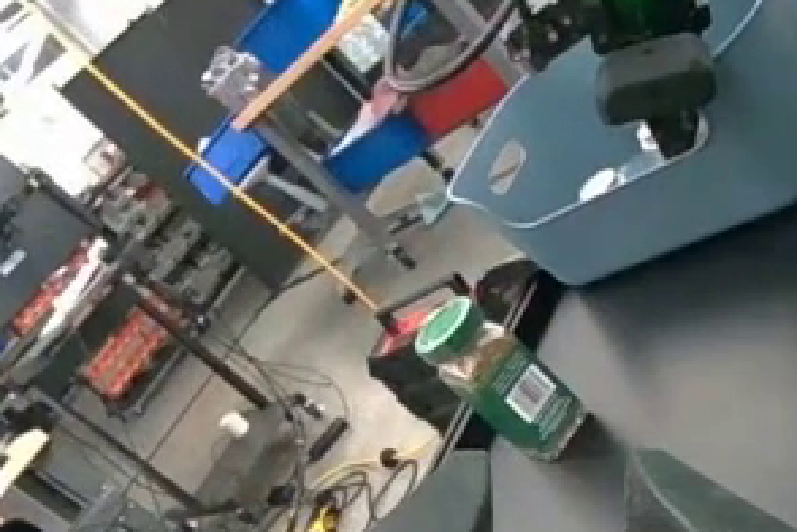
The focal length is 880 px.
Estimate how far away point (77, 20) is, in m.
5.013
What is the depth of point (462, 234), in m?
3.967
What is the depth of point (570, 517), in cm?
49.3
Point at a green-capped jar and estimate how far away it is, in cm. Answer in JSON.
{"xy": [481, 359], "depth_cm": 51.4}
